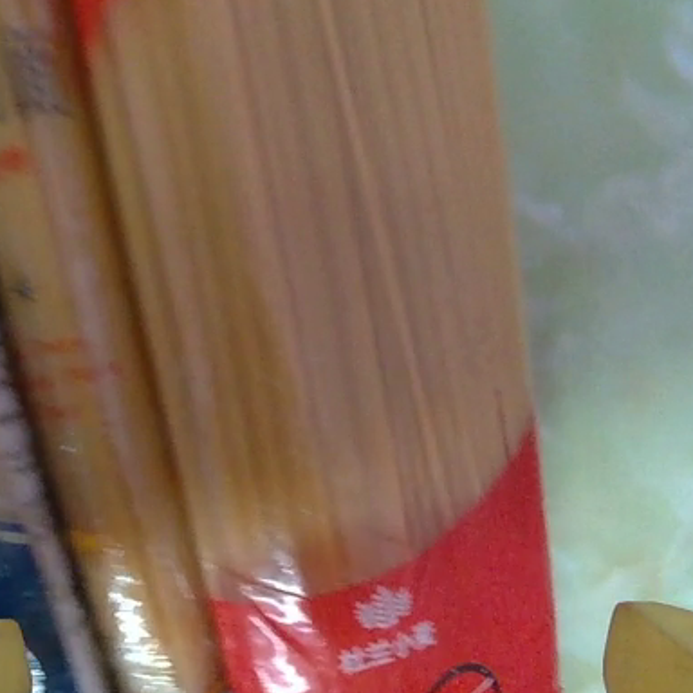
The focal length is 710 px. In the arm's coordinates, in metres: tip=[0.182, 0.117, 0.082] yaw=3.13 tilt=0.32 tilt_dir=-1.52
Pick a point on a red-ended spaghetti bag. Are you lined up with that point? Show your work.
Red-ended spaghetti bag: at (334, 388)
Where the gripper would land: (317, 566)
Error right in the picture ≈ 0.003 m
Error up in the picture ≈ 0.030 m
Picture right, in the arm's axes = (cos(yaw), sin(yaw)) = (cos(3.13), sin(3.13)) = (-1.000, 0.012)
Picture up, in the arm's axes = (-sin(yaw), cos(yaw)) = (-0.012, -1.000)
Move = error right × picture right + error up × picture up = 0.003 × (-1.000, 0.012) + 0.030 × (-0.012, -1.000) = (-0.003, -0.030) m
Target = tip + move = (0.182, 0.117) + (-0.003, -0.030) = (0.179, 0.087) m
Length of the move = √((-0.003)² + (-0.030)²) = 0.030 m
Lined up (within 0.02 m)? 0.030 ≥ 0.02, so no
